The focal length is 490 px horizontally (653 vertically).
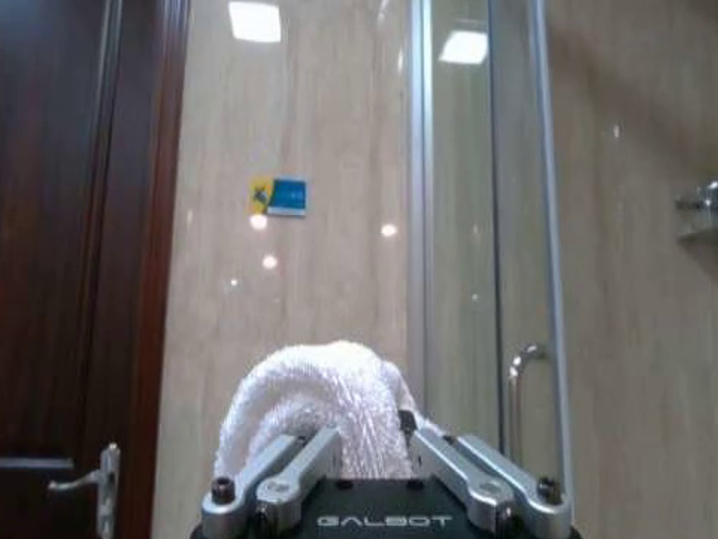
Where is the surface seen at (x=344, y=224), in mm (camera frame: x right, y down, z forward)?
(-33, -74, 1053)

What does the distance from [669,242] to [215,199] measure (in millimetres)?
1050

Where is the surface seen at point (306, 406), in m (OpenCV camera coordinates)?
(-0.020, 0.039, 0.187)

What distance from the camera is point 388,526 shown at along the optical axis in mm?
129

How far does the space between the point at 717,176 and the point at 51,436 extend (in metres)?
1.60

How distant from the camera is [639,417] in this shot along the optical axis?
1.08 meters

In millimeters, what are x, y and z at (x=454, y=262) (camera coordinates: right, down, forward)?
(202, -13, 1040)

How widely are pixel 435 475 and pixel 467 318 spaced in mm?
874

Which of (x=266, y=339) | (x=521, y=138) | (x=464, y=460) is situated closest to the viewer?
(x=464, y=460)

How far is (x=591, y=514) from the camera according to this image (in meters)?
1.04

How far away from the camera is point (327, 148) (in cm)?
107.7

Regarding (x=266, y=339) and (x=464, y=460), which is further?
(x=266, y=339)

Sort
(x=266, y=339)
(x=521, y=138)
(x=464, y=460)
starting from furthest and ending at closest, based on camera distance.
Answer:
1. (x=266, y=339)
2. (x=521, y=138)
3. (x=464, y=460)

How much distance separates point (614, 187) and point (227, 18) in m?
0.95

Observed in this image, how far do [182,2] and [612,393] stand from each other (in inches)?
45.13

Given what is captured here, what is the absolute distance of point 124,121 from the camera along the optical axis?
1.11 m

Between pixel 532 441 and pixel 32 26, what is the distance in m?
1.27

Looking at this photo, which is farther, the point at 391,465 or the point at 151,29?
the point at 151,29

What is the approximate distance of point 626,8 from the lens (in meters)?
1.24

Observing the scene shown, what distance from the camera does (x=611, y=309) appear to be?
3.667ft

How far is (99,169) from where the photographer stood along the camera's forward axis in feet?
3.58

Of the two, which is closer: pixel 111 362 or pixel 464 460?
pixel 464 460

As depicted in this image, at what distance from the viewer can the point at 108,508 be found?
0.97 meters
